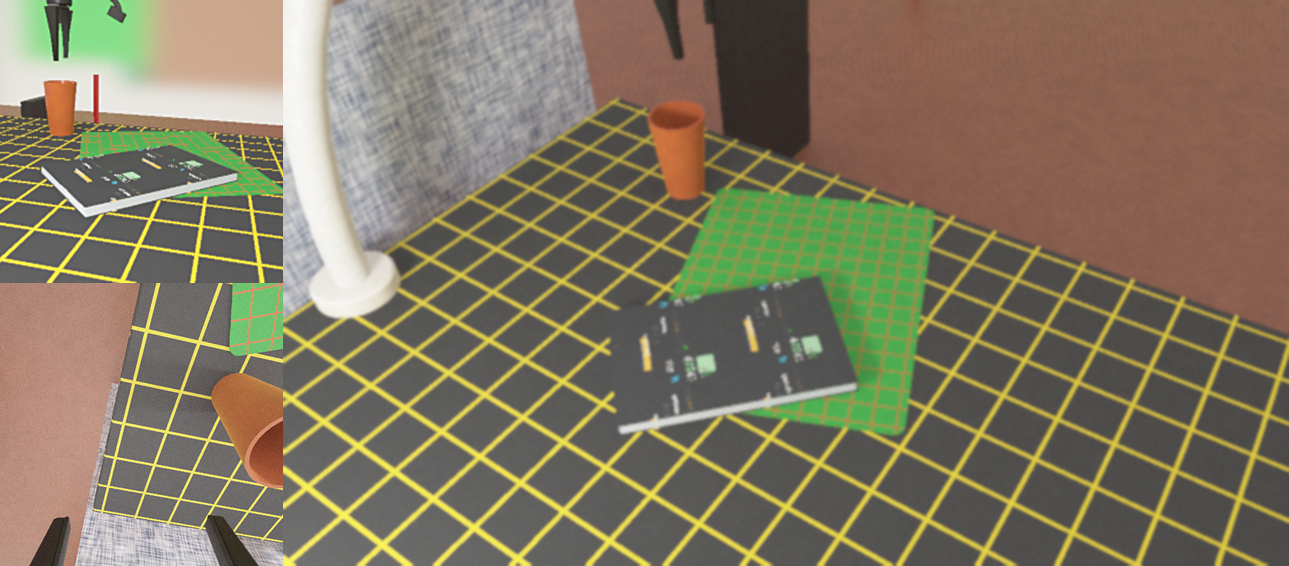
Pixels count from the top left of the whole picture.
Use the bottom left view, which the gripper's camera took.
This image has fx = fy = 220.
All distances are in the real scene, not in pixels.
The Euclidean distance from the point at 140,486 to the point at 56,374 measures 33.6 inches.
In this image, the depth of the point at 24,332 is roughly 35.8 inches.
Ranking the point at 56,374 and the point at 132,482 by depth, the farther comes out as the point at 56,374.
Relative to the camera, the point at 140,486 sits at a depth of 12.7 inches.
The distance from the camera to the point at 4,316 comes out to 34.4 inches.
